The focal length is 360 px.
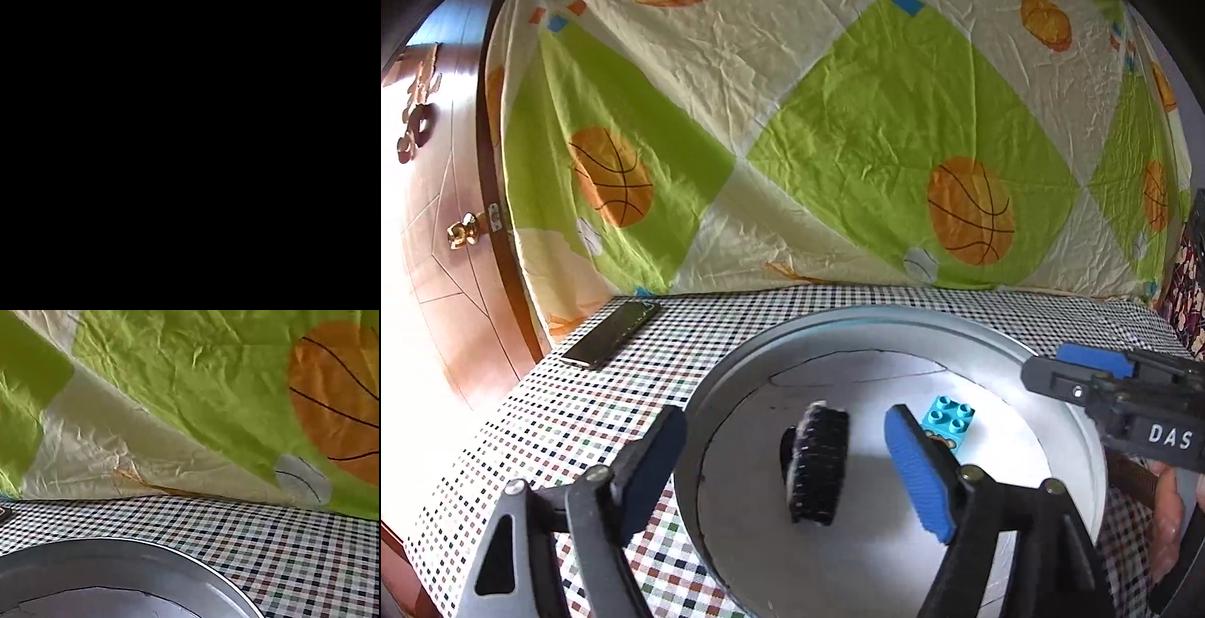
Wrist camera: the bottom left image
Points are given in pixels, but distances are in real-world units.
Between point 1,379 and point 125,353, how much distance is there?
0.613 feet

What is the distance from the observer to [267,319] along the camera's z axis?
0.308m

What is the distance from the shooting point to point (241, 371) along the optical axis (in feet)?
1.107

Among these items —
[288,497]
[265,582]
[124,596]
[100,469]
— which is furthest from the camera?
[100,469]

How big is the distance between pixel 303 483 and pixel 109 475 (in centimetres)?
23.5

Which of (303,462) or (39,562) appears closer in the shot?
(39,562)

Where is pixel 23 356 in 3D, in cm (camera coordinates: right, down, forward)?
(-20.1, -15.0, 41.8)

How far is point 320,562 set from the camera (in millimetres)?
305

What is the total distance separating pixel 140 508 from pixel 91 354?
195 mm

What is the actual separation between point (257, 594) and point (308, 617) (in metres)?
0.047

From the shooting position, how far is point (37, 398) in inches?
17.13

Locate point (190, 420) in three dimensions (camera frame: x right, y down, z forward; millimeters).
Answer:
(2, -46, 388)

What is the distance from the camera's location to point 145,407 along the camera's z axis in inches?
15.76

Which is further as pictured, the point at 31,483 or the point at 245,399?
the point at 31,483

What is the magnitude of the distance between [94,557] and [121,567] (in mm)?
23

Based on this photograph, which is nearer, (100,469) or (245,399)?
(245,399)

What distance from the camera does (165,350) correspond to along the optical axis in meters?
0.354

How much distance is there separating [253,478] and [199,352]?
0.150 meters

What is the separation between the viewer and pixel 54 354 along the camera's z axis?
0.411 m

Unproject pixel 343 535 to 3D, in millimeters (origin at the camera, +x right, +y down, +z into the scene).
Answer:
(158, 63, 342)

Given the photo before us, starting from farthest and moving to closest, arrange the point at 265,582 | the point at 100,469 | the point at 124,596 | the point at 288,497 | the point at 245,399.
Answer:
the point at 100,469
the point at 288,497
the point at 245,399
the point at 265,582
the point at 124,596

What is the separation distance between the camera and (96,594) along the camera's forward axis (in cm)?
26.0

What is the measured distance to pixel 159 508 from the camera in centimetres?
43.2
